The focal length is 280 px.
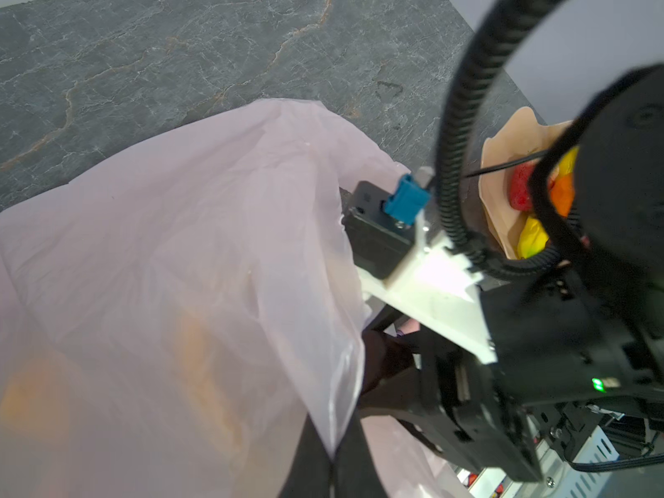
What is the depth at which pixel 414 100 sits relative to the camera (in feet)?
1.400

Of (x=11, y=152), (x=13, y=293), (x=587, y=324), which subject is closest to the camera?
(x=587, y=324)

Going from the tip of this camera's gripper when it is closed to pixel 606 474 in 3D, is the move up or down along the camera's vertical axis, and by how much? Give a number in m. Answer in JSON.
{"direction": "down", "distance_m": 0.203}

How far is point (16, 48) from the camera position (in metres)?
0.305

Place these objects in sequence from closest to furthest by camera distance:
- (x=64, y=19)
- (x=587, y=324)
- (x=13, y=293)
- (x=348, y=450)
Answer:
(x=348, y=450) < (x=587, y=324) < (x=13, y=293) < (x=64, y=19)

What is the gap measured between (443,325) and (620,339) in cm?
6.0

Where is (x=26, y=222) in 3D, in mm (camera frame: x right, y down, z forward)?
(-300, -24, 263)

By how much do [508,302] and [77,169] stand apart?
39.9 cm

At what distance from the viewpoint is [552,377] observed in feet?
0.400

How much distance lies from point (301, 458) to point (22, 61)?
0.484 metres

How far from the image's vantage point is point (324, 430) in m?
0.076

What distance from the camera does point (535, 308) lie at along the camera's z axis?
0.409 feet

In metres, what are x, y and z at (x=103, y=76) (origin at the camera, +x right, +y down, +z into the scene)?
(-0.271, -0.191, 0.320)

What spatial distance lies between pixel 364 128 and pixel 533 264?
1.012 feet

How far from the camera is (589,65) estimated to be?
17.80 inches

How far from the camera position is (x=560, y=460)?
0.335 metres

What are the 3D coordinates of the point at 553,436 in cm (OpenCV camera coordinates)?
(25.5, 20.4, 33.3)

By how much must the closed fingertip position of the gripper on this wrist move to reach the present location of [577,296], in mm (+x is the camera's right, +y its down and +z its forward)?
(103, -31, 21)

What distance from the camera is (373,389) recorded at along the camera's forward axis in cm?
16.5

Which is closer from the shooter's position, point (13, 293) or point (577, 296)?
point (577, 296)

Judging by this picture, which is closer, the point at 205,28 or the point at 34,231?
the point at 34,231

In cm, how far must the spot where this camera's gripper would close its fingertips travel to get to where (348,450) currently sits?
2.7

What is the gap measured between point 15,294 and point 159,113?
0.726 ft

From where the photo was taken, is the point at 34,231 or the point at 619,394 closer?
the point at 619,394

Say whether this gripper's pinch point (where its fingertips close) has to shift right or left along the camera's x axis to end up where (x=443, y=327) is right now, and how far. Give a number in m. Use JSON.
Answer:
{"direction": "right", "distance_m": 0.055}

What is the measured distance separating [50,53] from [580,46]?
0.737 metres

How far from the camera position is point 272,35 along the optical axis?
1.287 feet
